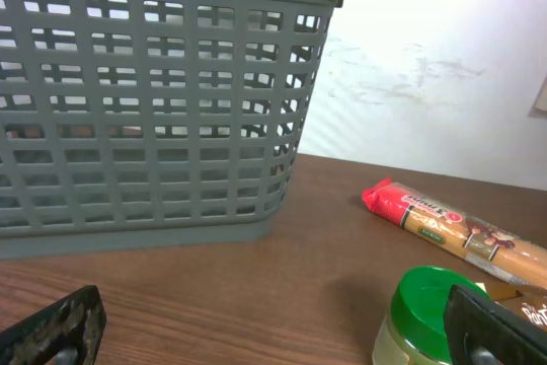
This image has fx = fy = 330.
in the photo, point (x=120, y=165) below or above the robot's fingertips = above
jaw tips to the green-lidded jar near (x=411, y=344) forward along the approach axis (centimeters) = 7.9
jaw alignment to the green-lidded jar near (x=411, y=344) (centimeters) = right 8.8, then down 11.5
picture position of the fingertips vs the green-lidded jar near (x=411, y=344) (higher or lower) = higher
